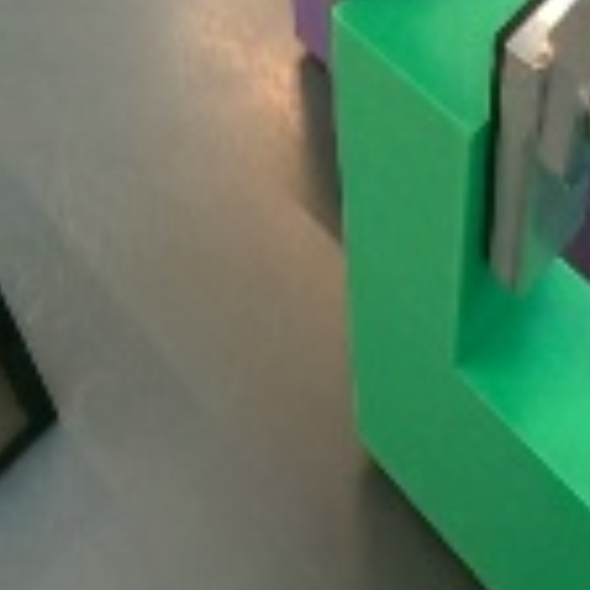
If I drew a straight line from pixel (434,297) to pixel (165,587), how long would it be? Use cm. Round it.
9cm
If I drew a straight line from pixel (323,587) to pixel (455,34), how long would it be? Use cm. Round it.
11cm
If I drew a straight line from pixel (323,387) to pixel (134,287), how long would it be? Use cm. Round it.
6cm
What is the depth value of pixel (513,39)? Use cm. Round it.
11cm
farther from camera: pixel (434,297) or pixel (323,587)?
pixel (323,587)
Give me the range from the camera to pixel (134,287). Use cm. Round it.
24cm
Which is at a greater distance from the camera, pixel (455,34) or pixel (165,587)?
pixel (165,587)
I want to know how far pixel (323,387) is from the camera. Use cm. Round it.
22cm
